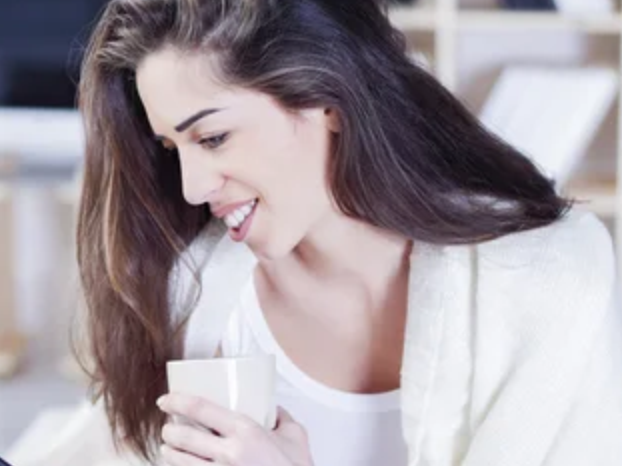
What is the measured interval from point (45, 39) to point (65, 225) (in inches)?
20.9

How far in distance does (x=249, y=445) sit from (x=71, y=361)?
291 cm

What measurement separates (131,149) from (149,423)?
0.28m

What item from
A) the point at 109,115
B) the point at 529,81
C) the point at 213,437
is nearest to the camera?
the point at 213,437

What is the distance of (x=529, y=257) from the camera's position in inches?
59.3

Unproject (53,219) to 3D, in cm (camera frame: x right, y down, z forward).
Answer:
(-68, -4, 438)

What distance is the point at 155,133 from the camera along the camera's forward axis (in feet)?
5.02

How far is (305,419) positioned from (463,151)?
12.0 inches

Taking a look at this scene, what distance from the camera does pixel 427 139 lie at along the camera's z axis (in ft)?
5.01

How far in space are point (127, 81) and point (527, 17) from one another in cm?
254

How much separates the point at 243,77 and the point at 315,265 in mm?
269

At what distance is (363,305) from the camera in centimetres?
165

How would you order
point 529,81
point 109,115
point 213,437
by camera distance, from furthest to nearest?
point 529,81, point 109,115, point 213,437

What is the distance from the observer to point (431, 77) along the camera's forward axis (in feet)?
5.04

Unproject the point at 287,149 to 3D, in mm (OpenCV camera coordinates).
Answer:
(-21, -74, 1483)

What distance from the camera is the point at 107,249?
1.60 meters

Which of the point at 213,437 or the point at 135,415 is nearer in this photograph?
the point at 213,437

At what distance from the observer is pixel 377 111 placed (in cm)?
148

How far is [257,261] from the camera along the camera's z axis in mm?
1674

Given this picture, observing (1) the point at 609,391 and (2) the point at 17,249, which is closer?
(1) the point at 609,391

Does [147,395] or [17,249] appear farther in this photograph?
[17,249]

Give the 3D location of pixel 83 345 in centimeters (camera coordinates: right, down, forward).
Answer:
(-24, 12, 173)

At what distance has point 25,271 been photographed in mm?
4403
